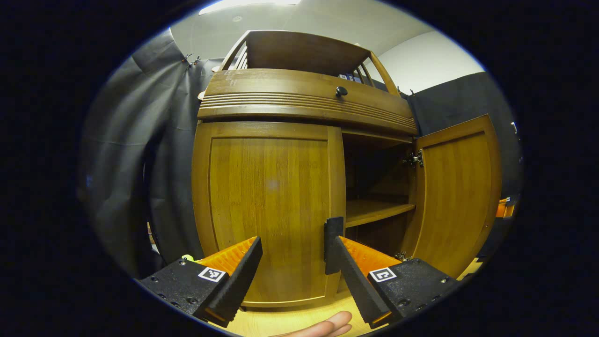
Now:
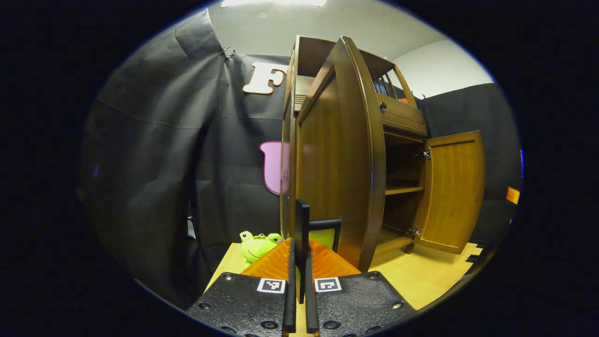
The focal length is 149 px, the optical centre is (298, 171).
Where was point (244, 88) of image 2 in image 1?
[199, 95]
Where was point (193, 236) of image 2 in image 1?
[156, 250]
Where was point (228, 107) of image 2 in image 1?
[183, 118]
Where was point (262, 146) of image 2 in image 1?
hidden
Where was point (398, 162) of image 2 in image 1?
[380, 171]
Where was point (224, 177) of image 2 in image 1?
[178, 194]
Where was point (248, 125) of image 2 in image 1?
hidden
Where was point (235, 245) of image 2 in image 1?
hidden
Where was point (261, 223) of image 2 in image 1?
hidden
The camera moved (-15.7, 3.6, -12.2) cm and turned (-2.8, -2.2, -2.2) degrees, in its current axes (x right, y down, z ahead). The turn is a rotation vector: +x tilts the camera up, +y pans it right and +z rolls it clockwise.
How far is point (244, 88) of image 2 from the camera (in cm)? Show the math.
Match in image 1: (199, 95)
Lens distortion: too large to triangulate
Estimated depth ~ 64.9 cm
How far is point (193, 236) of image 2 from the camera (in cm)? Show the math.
Match in image 1: (156, 250)
Lens distortion: too large to triangulate
Estimated depth ~ 45.6 cm
